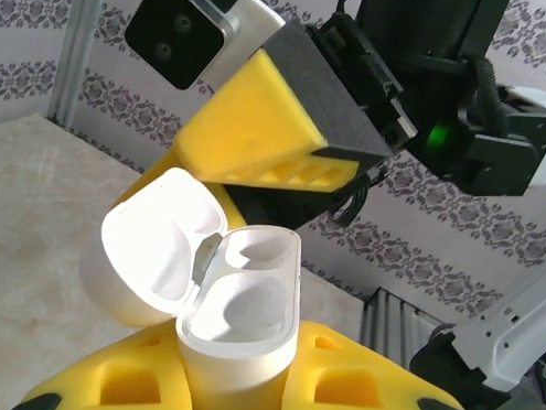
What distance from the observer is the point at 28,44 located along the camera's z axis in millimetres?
706

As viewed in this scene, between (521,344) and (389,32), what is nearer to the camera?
(389,32)

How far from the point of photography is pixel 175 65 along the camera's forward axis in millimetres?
206

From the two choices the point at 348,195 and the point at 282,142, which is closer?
the point at 282,142

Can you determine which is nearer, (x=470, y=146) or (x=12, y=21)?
(x=470, y=146)

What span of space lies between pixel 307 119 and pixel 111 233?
2.75 inches

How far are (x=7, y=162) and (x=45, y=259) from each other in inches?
8.84

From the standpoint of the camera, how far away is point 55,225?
57.6 cm

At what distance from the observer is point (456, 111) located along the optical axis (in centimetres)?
25.5

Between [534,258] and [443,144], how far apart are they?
1.960 ft

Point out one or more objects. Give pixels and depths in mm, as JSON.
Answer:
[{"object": "white charging case", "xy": [241, 333], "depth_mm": 77}]

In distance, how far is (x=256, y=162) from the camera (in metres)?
0.121

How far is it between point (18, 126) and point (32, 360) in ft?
1.630

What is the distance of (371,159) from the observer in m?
0.144

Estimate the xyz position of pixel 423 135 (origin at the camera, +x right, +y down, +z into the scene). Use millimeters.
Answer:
(92, -43, 274)

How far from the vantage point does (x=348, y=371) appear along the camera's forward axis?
7.2 cm

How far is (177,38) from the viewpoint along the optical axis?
0.198 meters

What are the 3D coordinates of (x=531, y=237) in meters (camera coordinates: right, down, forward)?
(0.416, 0.052, 0.737)
